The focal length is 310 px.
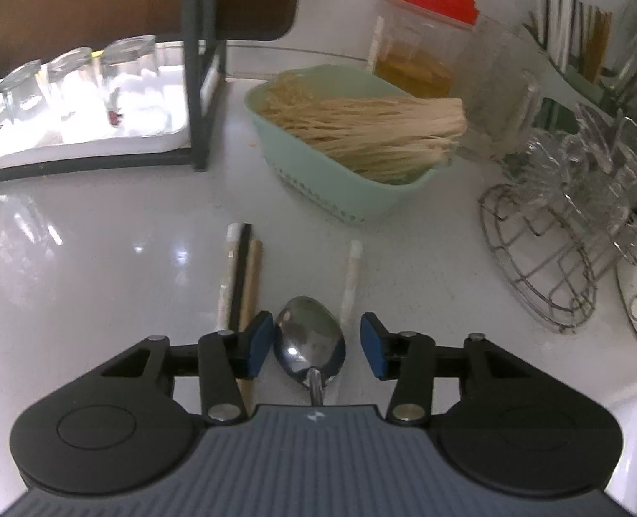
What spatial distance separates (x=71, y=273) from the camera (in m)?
0.166

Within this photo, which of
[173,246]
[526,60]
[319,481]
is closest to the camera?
[319,481]

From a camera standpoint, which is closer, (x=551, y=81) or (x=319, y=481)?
(x=319, y=481)

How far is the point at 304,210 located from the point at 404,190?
85 mm

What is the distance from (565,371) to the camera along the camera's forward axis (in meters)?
0.190

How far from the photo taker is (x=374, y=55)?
25.4cm

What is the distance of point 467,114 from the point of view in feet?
0.947

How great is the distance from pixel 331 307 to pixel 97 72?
0.918 feet

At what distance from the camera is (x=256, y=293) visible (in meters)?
0.187

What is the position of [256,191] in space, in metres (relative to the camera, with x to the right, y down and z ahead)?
(-0.047, -0.051, 0.231)

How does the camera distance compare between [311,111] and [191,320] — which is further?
[311,111]

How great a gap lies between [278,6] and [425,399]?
0.929 feet

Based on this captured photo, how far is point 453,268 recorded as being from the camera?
22.5 cm

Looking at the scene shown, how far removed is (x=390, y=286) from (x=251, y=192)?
123 mm

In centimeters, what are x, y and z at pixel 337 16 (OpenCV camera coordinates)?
(2.2, -26.7, 26.9)

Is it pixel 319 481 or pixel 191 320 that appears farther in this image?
pixel 191 320

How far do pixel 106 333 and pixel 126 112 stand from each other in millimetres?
191

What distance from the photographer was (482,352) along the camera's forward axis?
0.284 ft

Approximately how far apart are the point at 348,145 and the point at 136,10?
22.9 cm

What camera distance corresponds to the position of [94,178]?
0.211 metres

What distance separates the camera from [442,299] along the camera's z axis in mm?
208

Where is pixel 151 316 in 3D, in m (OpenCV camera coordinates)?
(-0.100, 0.035, 0.166)

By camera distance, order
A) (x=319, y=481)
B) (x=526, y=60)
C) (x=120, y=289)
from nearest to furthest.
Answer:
(x=319, y=481)
(x=120, y=289)
(x=526, y=60)
